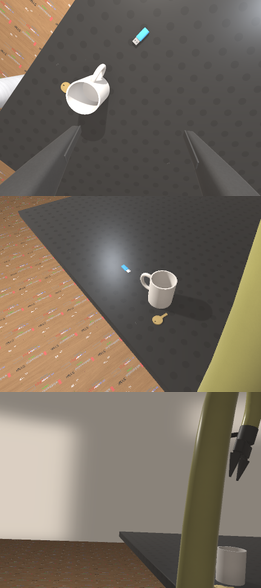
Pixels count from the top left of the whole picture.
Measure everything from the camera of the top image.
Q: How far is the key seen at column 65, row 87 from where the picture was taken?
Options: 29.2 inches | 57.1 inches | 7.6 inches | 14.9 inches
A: 14.9 inches
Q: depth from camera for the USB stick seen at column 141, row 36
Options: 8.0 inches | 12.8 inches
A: 12.8 inches
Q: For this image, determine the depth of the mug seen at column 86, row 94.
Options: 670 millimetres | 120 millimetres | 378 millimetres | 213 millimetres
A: 378 millimetres
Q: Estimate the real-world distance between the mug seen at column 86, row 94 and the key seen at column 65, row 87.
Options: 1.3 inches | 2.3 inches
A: 2.3 inches
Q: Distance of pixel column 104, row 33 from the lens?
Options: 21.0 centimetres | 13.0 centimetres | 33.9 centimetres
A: 33.9 centimetres
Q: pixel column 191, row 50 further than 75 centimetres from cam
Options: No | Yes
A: No
